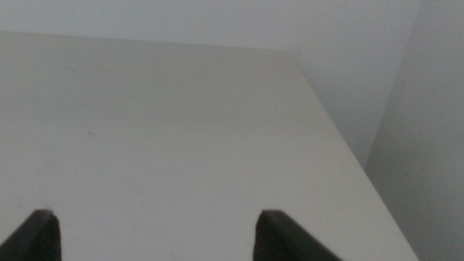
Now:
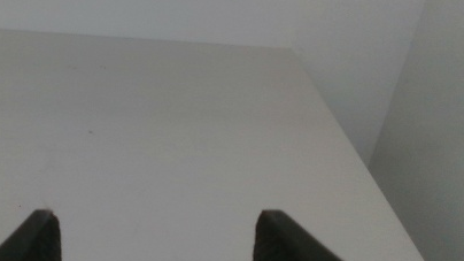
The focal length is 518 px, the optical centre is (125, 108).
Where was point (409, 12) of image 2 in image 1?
[406, 14]
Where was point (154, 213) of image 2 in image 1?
[153, 213]
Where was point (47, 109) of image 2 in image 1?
[47, 111]
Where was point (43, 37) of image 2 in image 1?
[42, 39]
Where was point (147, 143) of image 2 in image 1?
[146, 144]
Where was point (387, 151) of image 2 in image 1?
[385, 153]
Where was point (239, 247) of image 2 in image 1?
[237, 247]
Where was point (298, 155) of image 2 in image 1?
[295, 156]
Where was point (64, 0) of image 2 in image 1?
[64, 3]
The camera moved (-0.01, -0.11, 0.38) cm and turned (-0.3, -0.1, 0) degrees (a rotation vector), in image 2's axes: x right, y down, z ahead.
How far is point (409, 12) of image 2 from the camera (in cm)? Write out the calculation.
In image 1: (406, 14)
Lens distortion: small
Corrected for the turn = (406, 14) rotated by (0.3, 0.1, 0) degrees = (407, 11)
Parallax in x = 407 − 409 = -2 px, too small to triangulate
Depth ≈ 60.9 cm
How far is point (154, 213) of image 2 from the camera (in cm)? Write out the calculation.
In image 1: (153, 213)
Lens distortion: small
Corrected for the turn = (153, 213) rotated by (0.3, 0.1, 0) degrees = (154, 210)
Parallax in y = 210 − 213 = -3 px, too small to triangulate
Depth ≈ 34.9 cm
